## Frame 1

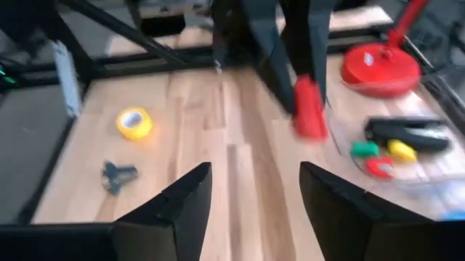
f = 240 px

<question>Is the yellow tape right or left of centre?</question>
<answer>left</answer>
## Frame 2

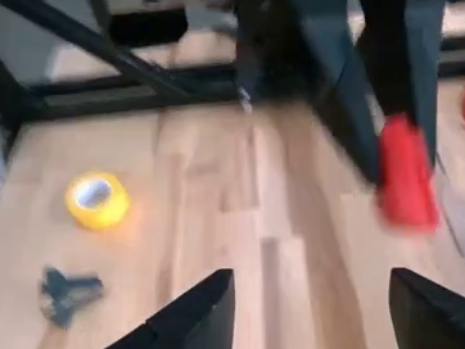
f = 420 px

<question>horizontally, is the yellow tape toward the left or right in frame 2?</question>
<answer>left</answer>
